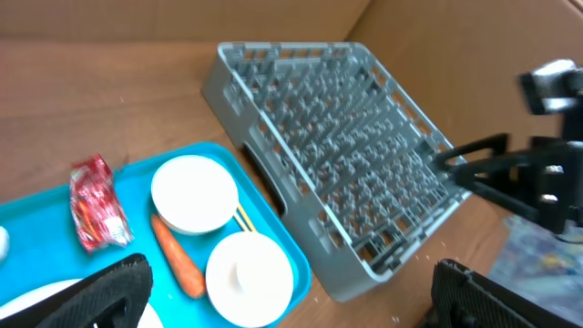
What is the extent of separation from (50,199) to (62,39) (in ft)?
1.057

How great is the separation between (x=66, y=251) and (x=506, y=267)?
3.358ft

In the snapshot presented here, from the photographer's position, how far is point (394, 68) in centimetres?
97.1

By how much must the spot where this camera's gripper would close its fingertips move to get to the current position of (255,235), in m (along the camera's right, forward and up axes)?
(-0.052, 0.329, -0.067)

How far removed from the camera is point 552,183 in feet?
0.726

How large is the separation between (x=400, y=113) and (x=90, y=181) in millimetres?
707

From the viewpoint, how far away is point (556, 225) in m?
0.219

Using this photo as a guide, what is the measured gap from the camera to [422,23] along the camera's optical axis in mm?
875

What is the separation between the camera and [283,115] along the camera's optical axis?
0.652 m

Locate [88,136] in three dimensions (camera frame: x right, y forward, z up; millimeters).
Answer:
(-309, 445, 44)

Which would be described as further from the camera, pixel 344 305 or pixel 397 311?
pixel 397 311

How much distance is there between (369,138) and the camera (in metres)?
0.724

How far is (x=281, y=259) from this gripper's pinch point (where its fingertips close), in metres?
0.343

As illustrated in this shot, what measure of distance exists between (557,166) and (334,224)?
0.890 feet

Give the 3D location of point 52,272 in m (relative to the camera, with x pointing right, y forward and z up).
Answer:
(-0.274, 0.334, -0.123)

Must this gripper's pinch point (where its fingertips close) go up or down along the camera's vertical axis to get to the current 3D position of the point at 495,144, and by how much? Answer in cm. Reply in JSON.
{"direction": "up", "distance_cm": 5.6}

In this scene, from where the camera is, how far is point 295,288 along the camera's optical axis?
0.458 metres

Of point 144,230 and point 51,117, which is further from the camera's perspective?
point 51,117

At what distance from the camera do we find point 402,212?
25.20 inches

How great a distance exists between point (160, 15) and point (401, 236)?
0.655 meters

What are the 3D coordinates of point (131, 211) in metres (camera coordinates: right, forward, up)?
(-0.224, 0.410, -0.065)

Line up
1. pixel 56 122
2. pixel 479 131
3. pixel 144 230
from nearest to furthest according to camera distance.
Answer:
pixel 144 230 → pixel 56 122 → pixel 479 131

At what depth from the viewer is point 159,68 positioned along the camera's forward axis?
1.922 ft

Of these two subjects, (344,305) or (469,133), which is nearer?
(344,305)

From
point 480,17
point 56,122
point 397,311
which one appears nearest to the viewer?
point 56,122

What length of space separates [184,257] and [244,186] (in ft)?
0.542

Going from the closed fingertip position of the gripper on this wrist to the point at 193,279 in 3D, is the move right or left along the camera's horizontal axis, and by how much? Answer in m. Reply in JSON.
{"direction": "left", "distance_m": 0.124}
